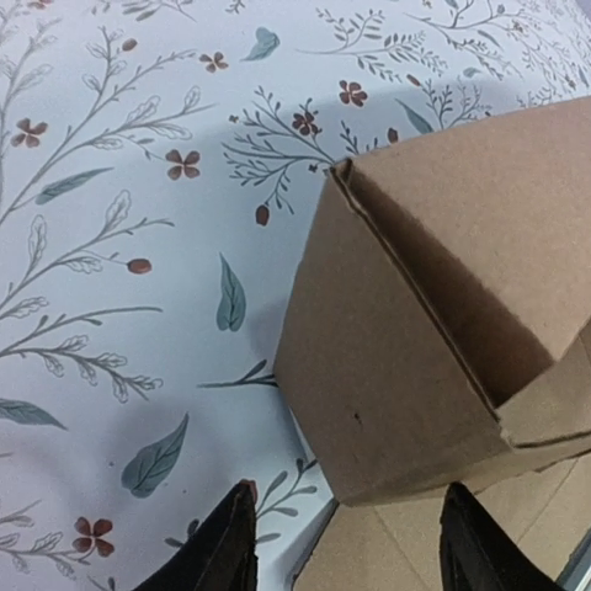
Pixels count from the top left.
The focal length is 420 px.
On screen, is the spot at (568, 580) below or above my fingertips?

below

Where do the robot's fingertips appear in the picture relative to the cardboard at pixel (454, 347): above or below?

below

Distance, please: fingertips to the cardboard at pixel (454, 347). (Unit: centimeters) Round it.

5

